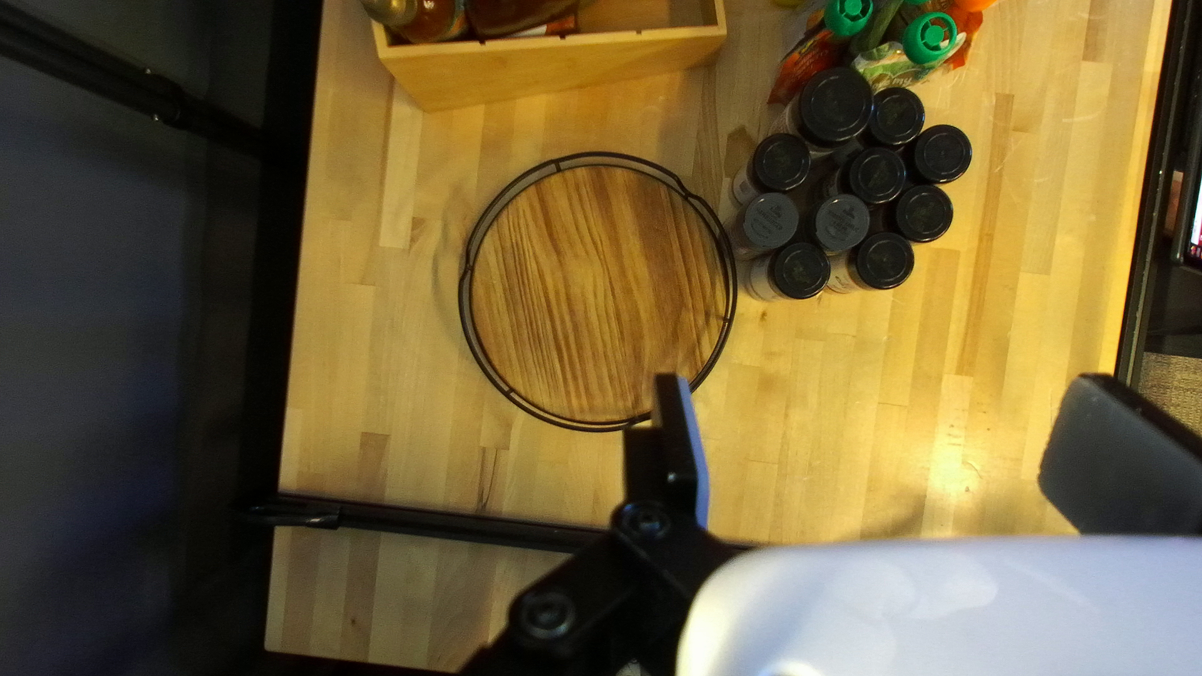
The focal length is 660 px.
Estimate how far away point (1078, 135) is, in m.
0.597
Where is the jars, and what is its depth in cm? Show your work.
Position in the image: (874, 174)
Edge pixels: (838, 169), (905, 181)
Size in the image = √((905 − 838)² + (181 − 169)²) = 68 px
Physical size ≈ 5.0 cm
Distance = focal length × physical size ÷ size in the image = 660 × 5.0 ÷ 68 = 48.5 cm
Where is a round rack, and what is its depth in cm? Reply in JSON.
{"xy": [588, 295], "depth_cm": 58.6}
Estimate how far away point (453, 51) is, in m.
0.489
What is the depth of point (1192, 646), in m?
0.067
